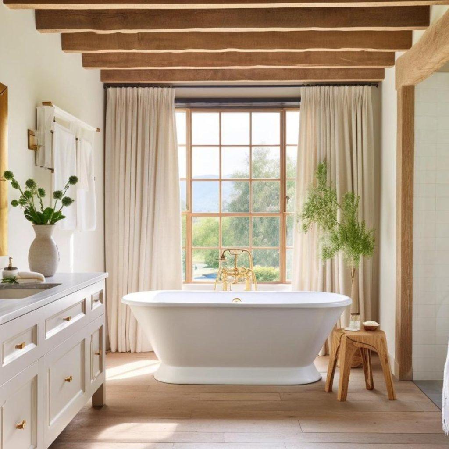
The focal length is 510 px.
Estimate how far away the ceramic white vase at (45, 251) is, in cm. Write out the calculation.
Edge pixels: (44, 225), (44, 277)
Real span ≈ 30.0 cm
Apparent span = 277 - 225 = 52 px
Distance = focal length · real span / apparent span = 510 · 30.0 / 52 = 294.2 cm
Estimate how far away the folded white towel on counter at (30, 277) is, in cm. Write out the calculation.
Edge pixels: (15, 276), (44, 277)
Real span ≈ 14.8 cm
Apparent span = √((44 - 15)² + (277 - 276)²) = 29 px
Distance = focal length · real span / apparent span = 510 · 14.8 / 29 = 260.3 cm
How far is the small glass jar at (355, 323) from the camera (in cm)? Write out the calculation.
Edge pixels: (354, 312), (354, 331)
Real span ≈ 13.2 cm
Apparent span = 331 - 312 = 19 px
Distance = focal length · real span / apparent span = 510 · 13.2 / 19 = 354.3 cm
